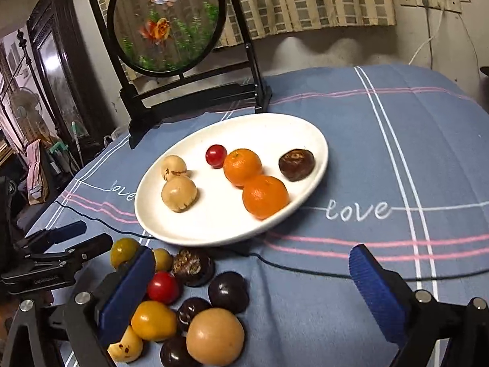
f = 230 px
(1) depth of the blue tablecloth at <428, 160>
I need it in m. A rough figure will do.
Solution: 0.22
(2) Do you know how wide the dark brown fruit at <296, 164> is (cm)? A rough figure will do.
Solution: 4
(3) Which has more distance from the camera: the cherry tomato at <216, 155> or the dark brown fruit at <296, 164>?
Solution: cherry tomato
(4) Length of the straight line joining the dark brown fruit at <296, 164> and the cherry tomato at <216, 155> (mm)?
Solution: 122
